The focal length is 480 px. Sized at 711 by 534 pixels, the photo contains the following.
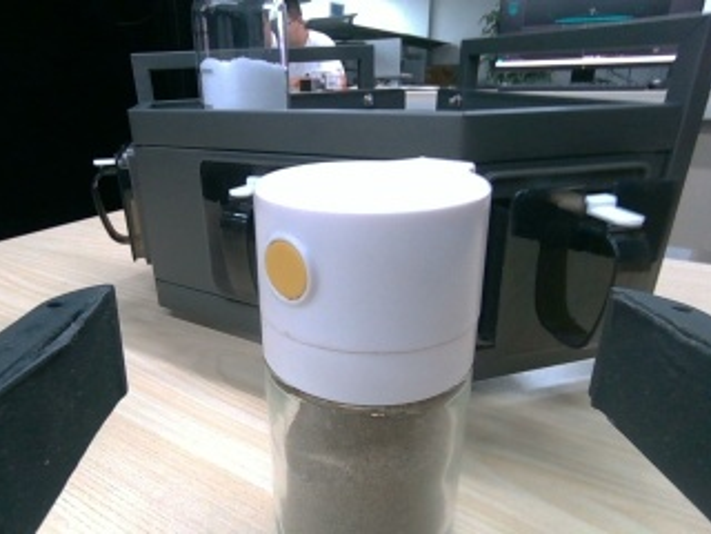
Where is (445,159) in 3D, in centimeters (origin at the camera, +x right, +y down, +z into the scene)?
(4.0, -4.8, 22.0)

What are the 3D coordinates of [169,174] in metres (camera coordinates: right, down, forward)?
(-0.128, -0.064, 0.324)

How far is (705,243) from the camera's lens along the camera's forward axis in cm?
151.9

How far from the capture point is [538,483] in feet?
0.758

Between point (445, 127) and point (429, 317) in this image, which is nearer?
point (429, 317)

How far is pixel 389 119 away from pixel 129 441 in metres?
0.210

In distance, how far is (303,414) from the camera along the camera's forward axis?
134 millimetres

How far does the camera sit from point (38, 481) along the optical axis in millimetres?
64

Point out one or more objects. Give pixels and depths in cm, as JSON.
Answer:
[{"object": "dark grey rack", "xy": [561, 143], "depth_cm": 23.5}]

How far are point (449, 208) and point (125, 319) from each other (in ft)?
1.094

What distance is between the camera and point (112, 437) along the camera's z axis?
0.244 metres

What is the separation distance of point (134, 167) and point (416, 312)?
294 mm

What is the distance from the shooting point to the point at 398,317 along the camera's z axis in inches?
4.64

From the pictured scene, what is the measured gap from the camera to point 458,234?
0.118 meters

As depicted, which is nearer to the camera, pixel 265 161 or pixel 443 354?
pixel 443 354

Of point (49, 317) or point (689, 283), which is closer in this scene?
point (49, 317)

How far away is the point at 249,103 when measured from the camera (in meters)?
0.309

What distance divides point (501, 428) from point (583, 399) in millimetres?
61
